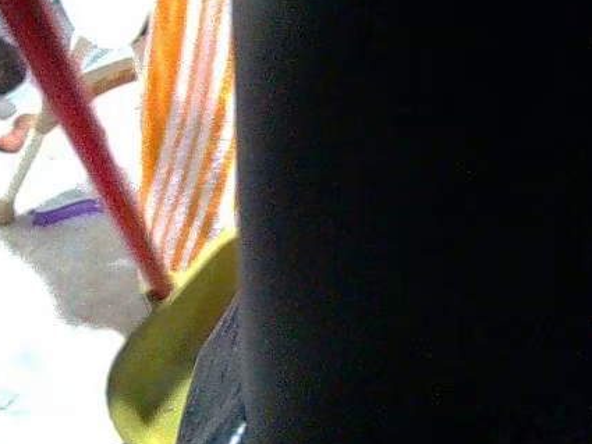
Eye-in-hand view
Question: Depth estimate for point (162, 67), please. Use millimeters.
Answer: about 780 mm

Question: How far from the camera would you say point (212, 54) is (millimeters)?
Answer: about 747 mm

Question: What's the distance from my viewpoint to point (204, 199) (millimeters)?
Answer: about 836 mm

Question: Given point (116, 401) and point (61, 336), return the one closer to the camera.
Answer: point (116, 401)

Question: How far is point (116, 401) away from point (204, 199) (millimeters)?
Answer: about 418 mm

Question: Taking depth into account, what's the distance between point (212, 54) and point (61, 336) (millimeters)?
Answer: about 585 mm

